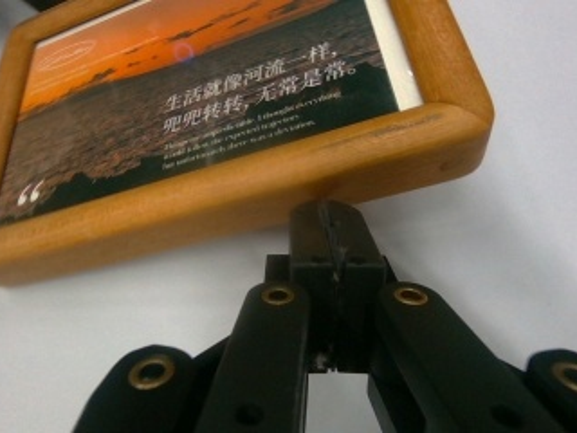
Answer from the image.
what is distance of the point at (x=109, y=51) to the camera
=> 15.9 cm.
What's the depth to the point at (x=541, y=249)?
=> 13.7 cm.
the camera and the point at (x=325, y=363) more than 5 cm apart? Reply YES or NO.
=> YES.
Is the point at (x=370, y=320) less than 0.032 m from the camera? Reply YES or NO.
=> NO.
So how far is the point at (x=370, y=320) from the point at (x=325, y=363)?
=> 1.3 cm.
